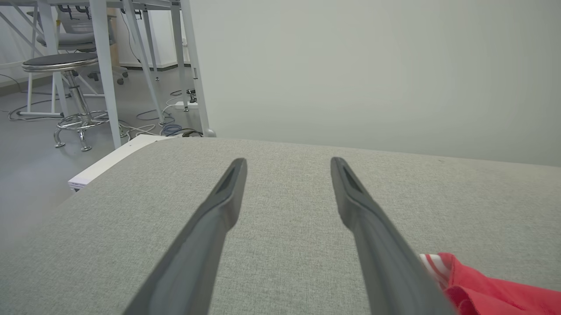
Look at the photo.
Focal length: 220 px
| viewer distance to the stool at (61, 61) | 946 mm |
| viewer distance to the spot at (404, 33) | 507 mm |
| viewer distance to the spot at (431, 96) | 568 mm |
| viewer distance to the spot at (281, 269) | 217 mm |
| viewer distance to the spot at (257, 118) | 717 mm |
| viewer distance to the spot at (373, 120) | 638 mm |
